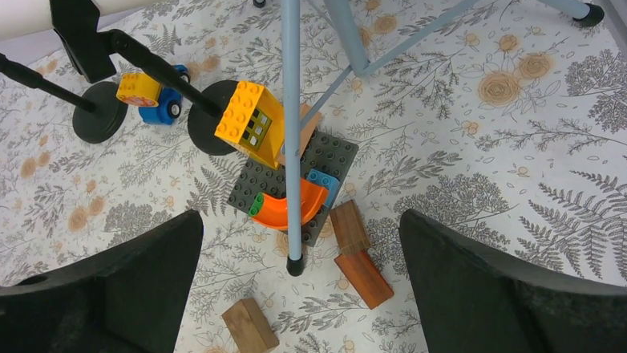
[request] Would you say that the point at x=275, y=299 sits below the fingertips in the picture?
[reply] Yes.
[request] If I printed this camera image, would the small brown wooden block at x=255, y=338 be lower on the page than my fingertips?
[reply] Yes.
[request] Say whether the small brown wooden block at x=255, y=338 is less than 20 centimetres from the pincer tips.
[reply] no
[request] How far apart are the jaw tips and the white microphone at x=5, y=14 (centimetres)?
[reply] The gap is 27.0 centimetres.
